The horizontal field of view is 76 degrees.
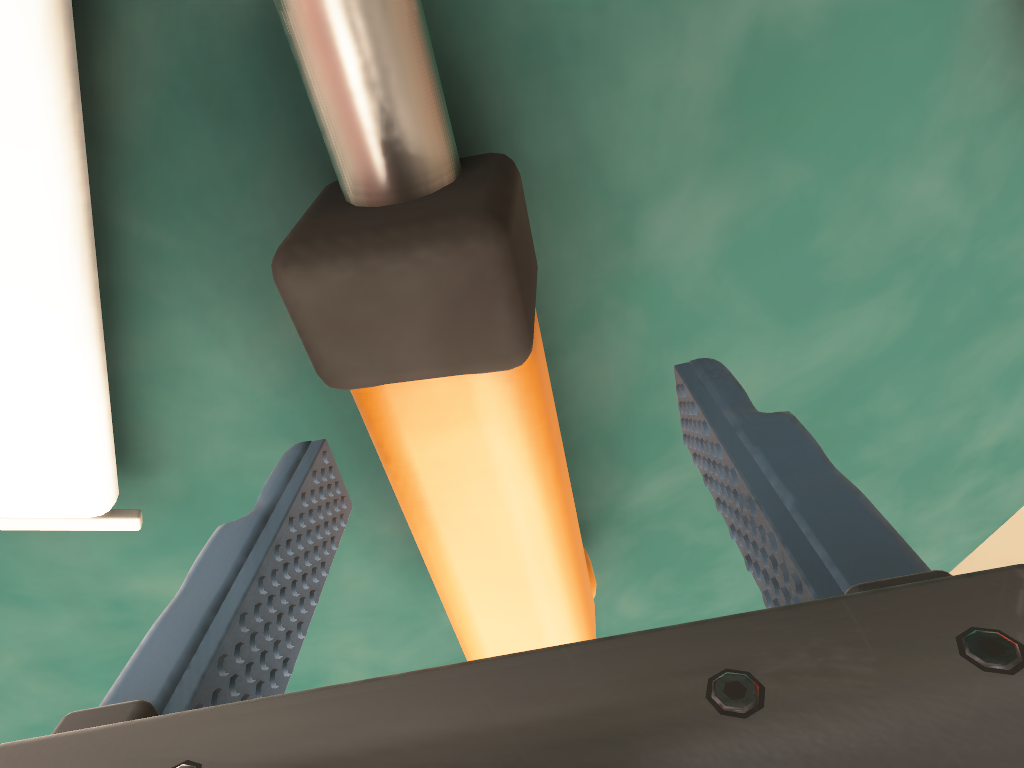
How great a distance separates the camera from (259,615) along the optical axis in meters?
0.106

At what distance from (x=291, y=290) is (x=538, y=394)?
0.059 meters

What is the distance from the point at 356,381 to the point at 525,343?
1.45 inches

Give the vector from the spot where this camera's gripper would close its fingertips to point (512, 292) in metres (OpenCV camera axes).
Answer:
(0.002, -0.030, -0.028)

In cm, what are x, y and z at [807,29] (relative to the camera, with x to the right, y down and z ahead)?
(7.2, -8.7, 15.9)

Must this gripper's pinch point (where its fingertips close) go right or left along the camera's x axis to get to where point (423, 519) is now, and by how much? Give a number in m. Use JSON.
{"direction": "left", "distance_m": 0.021}

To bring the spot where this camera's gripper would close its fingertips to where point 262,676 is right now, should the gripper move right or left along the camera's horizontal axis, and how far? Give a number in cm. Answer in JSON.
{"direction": "left", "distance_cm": 3.8}

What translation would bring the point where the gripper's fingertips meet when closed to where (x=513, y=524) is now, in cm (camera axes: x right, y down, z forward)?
(0.2, 2.3, 1.3)

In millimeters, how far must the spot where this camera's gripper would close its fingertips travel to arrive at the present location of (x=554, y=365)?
63

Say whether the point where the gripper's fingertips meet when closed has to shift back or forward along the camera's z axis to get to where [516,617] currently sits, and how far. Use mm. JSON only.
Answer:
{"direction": "forward", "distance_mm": 37}

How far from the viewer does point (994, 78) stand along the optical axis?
0.588 ft

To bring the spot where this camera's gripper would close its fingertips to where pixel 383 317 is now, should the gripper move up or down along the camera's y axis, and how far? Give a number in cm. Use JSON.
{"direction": "up", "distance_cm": 2.6}

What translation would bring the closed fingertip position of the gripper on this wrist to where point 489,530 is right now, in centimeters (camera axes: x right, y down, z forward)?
(-0.4, 2.5, 1.4)

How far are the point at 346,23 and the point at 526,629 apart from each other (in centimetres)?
16.0

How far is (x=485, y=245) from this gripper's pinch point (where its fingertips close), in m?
0.052

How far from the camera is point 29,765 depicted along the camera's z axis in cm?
6.5

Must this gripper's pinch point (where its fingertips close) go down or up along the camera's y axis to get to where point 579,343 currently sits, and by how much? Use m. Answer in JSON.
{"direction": "up", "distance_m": 0.026}

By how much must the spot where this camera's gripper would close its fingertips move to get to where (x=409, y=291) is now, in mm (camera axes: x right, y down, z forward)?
(-18, -30, -29)

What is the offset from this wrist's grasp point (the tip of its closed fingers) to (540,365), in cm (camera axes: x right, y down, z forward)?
(0.8, -1.7, 0.2)

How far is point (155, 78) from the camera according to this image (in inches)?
5.33
